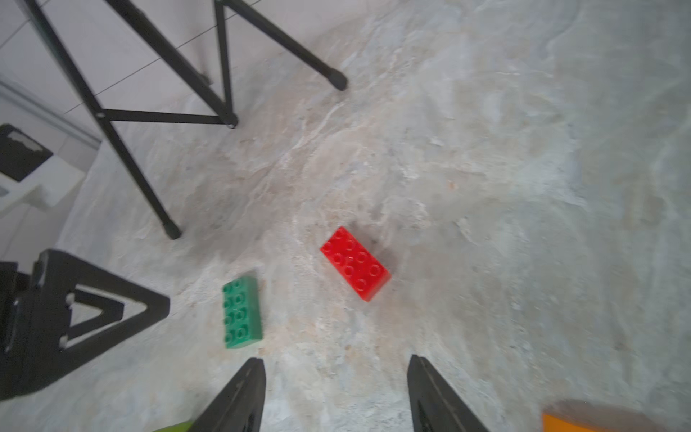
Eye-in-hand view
is the red brick thinner than 1 cm across
(a) No (b) Yes
(a) No
Could you tell me how long the red brick is in the real world?
(a) 2.9 cm (b) 6.5 cm
(b) 6.5 cm
how far away is the red brick from the camera in this shot
(a) 11.3 cm (b) 21.8 cm
(b) 21.8 cm
